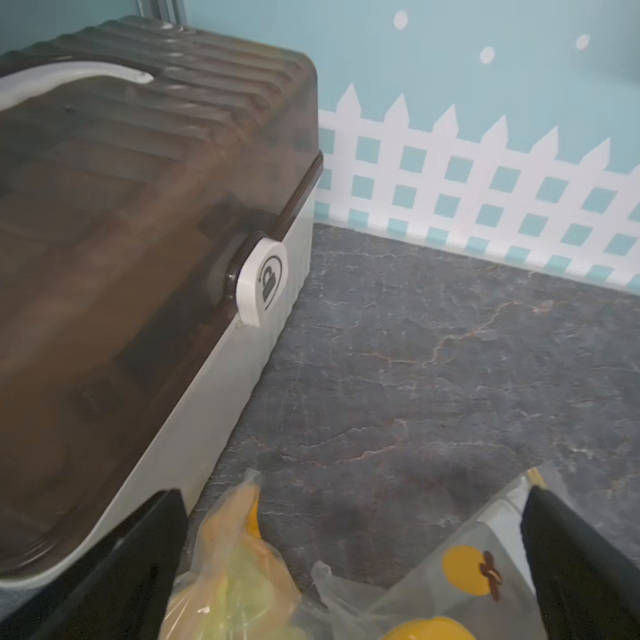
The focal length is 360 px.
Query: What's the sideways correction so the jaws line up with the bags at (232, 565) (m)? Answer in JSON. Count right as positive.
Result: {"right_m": -0.066}
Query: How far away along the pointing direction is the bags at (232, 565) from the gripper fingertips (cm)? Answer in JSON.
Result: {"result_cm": 5.5}
